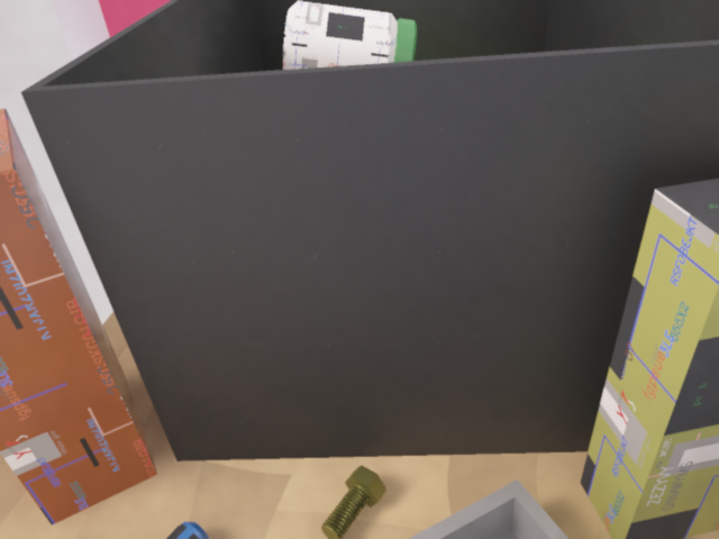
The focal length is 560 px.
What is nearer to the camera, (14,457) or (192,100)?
(192,100)

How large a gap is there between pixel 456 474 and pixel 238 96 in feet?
0.752

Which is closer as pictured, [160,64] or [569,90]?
[569,90]

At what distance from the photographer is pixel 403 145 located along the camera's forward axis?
0.702ft

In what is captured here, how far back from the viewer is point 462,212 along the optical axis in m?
0.230

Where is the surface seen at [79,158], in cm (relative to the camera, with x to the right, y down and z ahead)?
(-11.1, -4.4, 22.1)

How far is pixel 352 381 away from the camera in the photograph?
289mm

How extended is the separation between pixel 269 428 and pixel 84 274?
556mm

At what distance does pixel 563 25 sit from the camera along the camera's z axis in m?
0.503

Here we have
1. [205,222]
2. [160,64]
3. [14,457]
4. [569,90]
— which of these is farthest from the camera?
[160,64]

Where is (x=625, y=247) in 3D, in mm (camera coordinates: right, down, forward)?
(113, -9, 238)

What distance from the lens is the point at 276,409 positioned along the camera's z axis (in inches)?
11.94

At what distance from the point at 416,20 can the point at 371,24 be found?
160 millimetres

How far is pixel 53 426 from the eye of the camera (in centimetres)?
27.5

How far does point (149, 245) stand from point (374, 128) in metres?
0.111

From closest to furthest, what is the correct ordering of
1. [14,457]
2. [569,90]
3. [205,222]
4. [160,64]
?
1. [569,90]
2. [205,222]
3. [14,457]
4. [160,64]

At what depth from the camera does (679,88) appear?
199 mm

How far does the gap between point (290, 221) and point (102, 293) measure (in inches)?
25.93

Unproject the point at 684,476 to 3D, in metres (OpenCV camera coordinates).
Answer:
(0.139, 0.089, 0.240)

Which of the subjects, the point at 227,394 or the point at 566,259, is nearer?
the point at 566,259

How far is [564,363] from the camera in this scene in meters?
0.278

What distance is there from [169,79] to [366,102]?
7.3cm

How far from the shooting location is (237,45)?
489 mm
